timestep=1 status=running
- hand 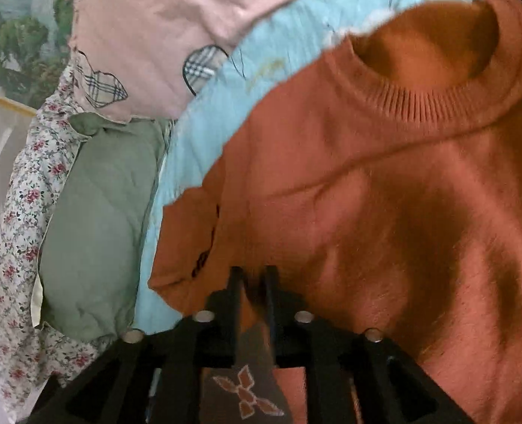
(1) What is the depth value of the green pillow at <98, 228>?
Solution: 42.2cm
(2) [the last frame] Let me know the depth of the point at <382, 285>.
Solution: 10.3cm
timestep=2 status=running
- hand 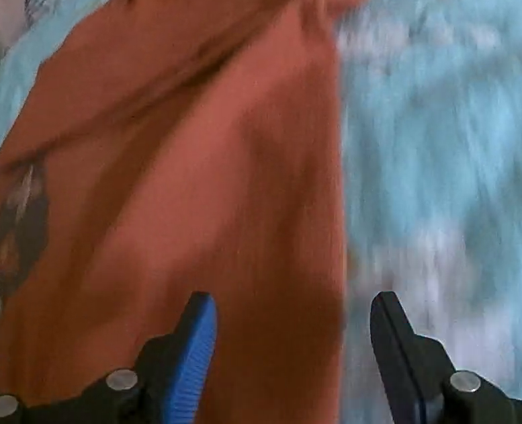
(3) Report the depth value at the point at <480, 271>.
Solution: 11.8cm
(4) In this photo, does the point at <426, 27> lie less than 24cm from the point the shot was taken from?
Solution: Yep
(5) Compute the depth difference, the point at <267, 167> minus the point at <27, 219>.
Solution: -17.6cm
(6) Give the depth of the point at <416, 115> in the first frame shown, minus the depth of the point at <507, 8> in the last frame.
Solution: -6.1cm
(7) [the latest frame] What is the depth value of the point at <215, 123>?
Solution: 20.4cm
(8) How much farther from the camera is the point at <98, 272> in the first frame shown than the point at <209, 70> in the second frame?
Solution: 12.3cm
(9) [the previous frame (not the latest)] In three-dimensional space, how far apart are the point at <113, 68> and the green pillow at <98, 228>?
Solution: 35.7cm
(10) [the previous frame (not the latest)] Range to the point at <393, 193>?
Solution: 11.2cm
